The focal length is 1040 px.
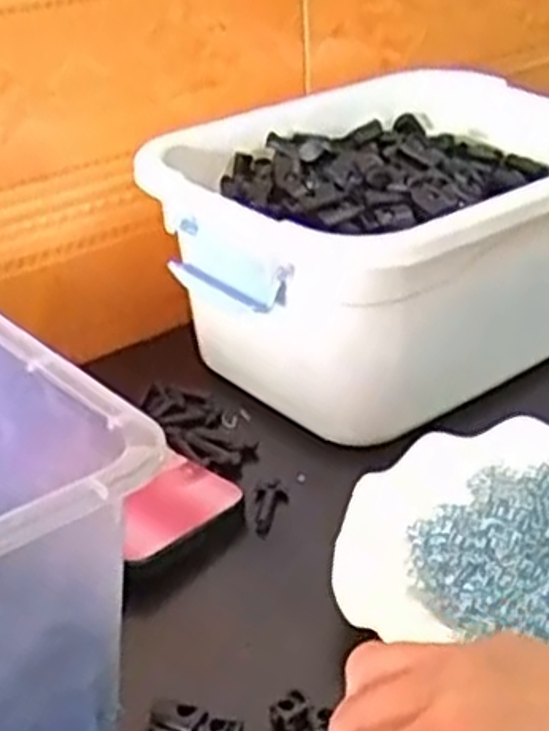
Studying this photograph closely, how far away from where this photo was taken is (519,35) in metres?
0.75

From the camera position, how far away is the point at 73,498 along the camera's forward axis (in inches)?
10.66

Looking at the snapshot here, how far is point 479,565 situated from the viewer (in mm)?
420

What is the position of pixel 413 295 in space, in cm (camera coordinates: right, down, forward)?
(6.4, -3.2, 47.9)

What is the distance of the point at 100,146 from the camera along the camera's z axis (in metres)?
0.58

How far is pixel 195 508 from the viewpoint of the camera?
1.539 ft

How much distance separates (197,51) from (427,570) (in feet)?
1.07

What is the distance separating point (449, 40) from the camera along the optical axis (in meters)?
0.72

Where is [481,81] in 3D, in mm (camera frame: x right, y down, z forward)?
(124, -168, 639)

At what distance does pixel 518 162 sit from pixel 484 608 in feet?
1.06

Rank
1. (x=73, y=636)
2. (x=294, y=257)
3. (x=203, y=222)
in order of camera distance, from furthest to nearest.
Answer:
(x=203, y=222)
(x=294, y=257)
(x=73, y=636)

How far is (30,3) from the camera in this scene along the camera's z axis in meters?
0.53

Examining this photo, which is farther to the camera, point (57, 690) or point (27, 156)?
point (27, 156)

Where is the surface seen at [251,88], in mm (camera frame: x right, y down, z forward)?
(-12, -158, 628)

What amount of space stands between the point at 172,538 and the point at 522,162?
325 millimetres

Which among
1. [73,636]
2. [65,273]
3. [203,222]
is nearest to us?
[73,636]

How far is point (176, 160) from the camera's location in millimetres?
569

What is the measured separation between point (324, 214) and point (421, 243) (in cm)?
9.1

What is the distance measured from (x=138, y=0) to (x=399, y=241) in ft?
0.70

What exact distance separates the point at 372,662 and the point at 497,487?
0.532 feet

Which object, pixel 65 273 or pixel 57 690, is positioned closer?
pixel 57 690

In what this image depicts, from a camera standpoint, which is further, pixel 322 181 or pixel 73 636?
pixel 322 181

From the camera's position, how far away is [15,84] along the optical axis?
540 mm
